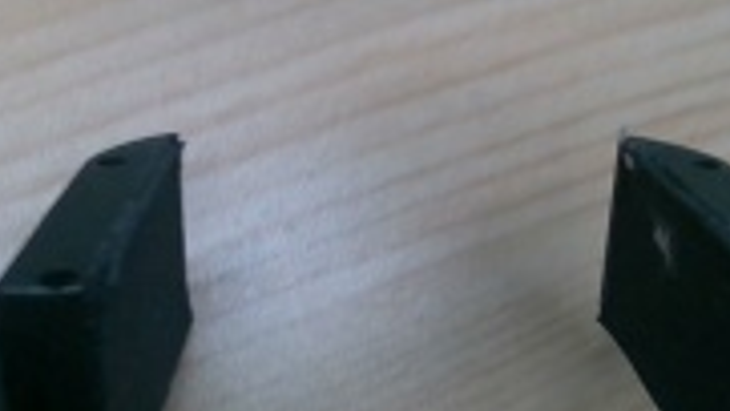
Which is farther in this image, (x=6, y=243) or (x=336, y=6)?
(x=336, y=6)

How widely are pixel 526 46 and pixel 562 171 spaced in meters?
0.022

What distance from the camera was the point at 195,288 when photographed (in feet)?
0.359

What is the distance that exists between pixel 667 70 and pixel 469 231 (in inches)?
1.74

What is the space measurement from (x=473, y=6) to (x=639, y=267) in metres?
0.061

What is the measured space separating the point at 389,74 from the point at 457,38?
0.013 meters

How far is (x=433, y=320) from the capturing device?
4.39 inches

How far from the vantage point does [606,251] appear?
0.111 metres

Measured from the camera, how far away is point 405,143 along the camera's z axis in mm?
124

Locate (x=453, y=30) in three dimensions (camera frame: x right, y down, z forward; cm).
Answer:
(1.4, -2.7, 13.5)

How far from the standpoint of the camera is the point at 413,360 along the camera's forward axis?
109 mm

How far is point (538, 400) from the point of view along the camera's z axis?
108mm

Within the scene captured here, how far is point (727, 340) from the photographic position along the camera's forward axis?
77 millimetres

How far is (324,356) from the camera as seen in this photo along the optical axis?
107mm

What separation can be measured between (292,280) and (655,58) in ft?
0.223

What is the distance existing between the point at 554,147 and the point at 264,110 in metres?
0.042

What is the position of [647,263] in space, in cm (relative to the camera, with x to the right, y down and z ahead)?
(2.8, 0.6, 8.9)

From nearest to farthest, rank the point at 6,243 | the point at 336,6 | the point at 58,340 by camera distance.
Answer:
the point at 58,340 < the point at 6,243 < the point at 336,6

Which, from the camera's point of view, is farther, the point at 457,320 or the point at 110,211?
the point at 457,320

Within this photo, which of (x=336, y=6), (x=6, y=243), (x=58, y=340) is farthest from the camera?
(x=336, y=6)

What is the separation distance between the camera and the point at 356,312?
4.36 inches

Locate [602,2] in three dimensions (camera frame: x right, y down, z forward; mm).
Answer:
(38, -33, 142)

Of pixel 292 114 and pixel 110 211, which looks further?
pixel 292 114
